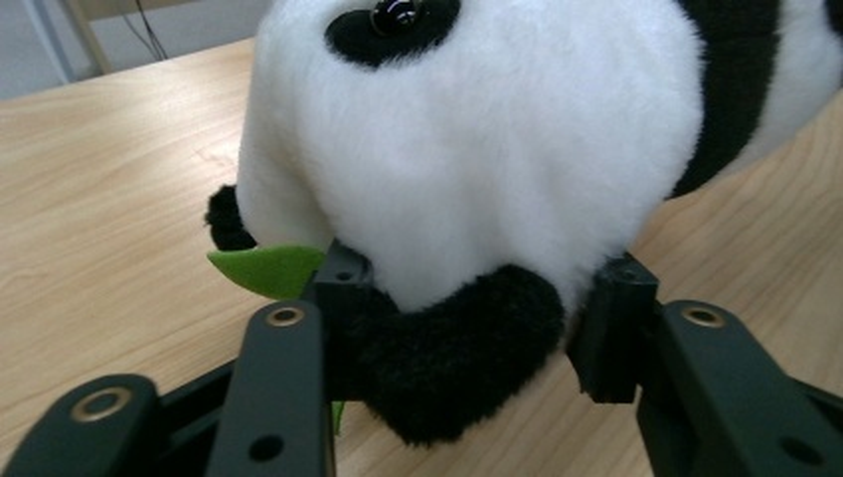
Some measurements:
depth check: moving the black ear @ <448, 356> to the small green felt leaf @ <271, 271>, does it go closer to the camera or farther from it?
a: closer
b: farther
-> b
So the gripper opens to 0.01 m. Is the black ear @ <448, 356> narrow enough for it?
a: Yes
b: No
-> b
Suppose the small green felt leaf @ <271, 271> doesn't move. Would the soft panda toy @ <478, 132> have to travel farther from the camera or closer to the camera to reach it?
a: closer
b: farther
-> b
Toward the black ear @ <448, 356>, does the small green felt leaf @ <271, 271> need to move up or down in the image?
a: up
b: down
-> b
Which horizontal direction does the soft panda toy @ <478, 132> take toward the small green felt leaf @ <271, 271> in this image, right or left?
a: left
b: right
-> a
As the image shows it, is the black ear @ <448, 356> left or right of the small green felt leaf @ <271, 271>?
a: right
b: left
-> a
